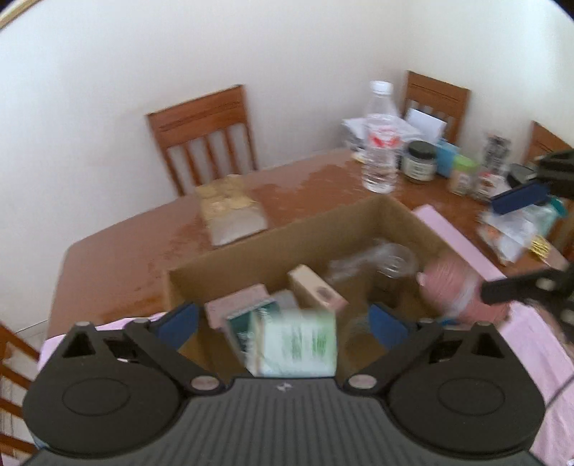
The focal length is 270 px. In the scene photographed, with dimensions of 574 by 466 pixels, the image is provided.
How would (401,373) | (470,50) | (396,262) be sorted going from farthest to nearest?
(470,50) → (396,262) → (401,373)

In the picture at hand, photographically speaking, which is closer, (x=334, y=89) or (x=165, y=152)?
(x=165, y=152)

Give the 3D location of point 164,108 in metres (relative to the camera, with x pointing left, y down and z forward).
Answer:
(0.447, -0.491, 0.836)

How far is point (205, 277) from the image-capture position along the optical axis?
0.942 ft

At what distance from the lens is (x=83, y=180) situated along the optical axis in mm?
835

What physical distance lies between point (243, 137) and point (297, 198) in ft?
2.047

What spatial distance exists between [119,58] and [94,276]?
2.542 feet

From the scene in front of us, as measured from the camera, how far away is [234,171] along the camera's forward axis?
105.7cm

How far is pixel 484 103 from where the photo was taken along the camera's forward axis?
767mm

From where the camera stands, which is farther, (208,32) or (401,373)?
(208,32)

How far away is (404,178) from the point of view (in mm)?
537

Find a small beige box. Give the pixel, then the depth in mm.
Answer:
(316,290), 302 mm

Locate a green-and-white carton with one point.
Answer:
(298, 344)

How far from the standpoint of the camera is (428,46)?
0.876 metres

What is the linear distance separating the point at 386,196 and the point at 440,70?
1110 millimetres

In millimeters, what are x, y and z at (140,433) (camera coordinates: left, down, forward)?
(29, 39, 38)

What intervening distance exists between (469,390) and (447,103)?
128.6 centimetres

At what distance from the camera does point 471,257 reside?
1.159ft

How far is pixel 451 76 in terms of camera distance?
2.807 feet
